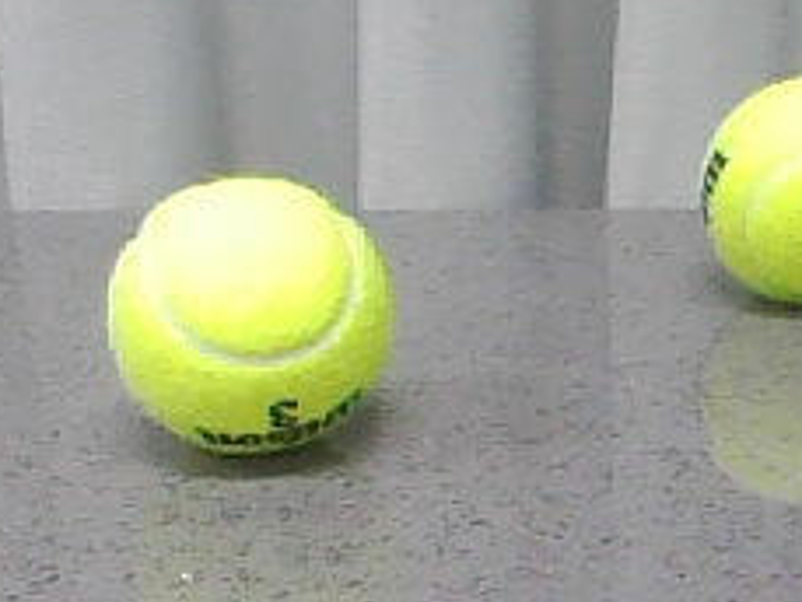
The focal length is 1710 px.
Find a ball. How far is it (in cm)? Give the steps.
Pixel: (246, 309)
Opposite edges: (106, 316), (393, 316)
Apparent span = 393 - 106 = 287 px
Real span ~ 7.0 cm
Depth = focal length * real span / apparent span = 1710 * 7.0 / 287 = 41.7 cm
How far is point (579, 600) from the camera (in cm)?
36.0
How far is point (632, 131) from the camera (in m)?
0.648
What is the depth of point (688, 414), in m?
0.459
